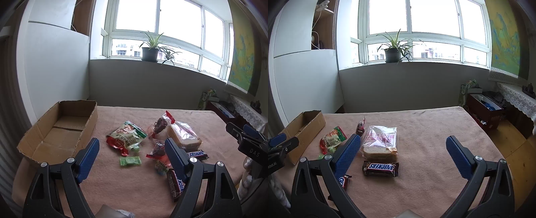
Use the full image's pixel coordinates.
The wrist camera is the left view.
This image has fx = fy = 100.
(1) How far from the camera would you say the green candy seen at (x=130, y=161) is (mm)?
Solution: 215 mm
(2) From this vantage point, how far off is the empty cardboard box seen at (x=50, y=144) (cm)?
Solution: 21.3 cm
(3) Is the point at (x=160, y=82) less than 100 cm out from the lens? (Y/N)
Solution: Y
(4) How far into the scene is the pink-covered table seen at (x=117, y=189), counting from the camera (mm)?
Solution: 155 mm
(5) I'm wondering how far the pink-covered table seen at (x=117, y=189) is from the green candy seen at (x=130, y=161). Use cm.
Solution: 7.5 cm
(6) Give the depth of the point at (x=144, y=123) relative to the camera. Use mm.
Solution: 357 mm
